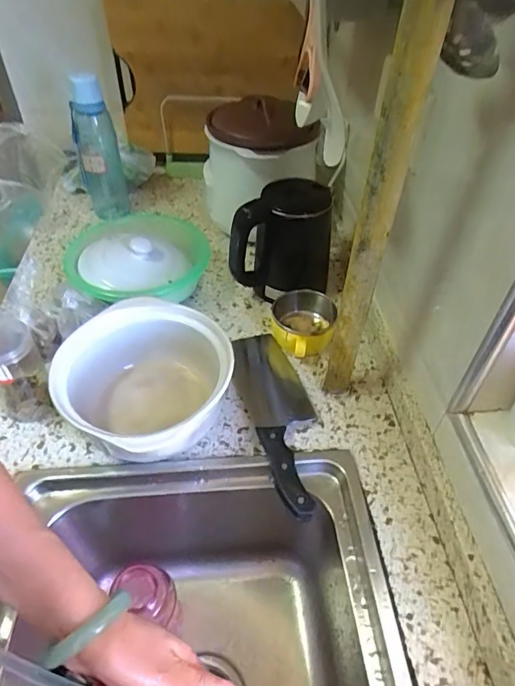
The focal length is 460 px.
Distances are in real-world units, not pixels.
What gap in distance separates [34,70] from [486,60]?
102.8 cm

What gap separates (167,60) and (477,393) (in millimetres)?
870

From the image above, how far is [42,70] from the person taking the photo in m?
1.01

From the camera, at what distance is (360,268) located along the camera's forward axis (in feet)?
1.53

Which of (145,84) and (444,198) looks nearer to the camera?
(444,198)

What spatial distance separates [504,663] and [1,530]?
0.42 meters

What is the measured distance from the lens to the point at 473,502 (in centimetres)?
46.1

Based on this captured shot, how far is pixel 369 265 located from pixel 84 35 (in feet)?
2.85

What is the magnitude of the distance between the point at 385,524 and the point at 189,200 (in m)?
0.75

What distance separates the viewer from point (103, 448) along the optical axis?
562 millimetres

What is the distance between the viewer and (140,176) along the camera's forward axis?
968 mm

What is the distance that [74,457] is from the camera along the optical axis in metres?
0.56

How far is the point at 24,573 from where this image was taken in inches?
12.44

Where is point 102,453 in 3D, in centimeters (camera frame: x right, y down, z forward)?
(-18.9, 13.5, 56.2)

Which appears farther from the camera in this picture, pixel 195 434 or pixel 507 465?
pixel 195 434

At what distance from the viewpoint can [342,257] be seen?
2.816ft

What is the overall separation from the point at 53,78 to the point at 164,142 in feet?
0.91

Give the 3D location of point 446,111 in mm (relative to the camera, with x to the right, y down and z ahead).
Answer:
(190, -232, 461)

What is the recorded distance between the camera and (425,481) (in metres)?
0.53

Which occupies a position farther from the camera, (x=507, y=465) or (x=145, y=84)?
(x=145, y=84)

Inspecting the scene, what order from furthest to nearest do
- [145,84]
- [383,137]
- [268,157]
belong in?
[145,84] → [268,157] → [383,137]

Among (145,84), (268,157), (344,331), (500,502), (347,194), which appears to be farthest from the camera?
(145,84)

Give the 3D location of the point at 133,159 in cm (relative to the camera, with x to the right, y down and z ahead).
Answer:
(-26.1, -38.7, 96.9)
